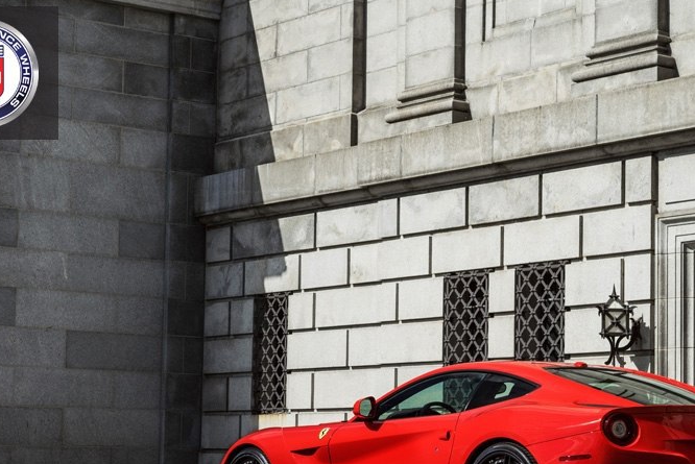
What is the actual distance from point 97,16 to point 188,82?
179cm

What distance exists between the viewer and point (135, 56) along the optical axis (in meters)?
25.6

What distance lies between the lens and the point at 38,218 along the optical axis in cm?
2429

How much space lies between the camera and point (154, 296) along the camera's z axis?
2545cm

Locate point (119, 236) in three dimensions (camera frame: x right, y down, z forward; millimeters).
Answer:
(-3457, 68, 25106)

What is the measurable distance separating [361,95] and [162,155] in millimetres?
3640

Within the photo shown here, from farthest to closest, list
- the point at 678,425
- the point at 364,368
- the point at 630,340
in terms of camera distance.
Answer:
the point at 364,368, the point at 630,340, the point at 678,425

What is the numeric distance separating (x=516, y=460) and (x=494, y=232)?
436 inches

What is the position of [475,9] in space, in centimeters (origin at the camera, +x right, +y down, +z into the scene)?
(172, -300, 2211)

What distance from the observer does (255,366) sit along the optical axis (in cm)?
2490

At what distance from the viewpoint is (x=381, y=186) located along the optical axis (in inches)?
893

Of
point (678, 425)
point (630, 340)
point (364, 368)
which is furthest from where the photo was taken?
point (364, 368)

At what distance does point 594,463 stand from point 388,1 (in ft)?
48.4

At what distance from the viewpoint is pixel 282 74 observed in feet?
82.3

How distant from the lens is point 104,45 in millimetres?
25241

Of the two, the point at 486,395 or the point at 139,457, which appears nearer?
the point at 486,395

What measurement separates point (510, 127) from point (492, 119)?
376 millimetres

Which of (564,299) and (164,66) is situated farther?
(164,66)

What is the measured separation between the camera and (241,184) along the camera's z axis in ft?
82.5

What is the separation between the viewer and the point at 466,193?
849 inches

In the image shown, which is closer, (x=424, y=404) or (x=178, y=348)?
(x=424, y=404)

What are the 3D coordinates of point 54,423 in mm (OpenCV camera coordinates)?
(-4282, 2816, 24161)

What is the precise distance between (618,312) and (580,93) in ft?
9.61
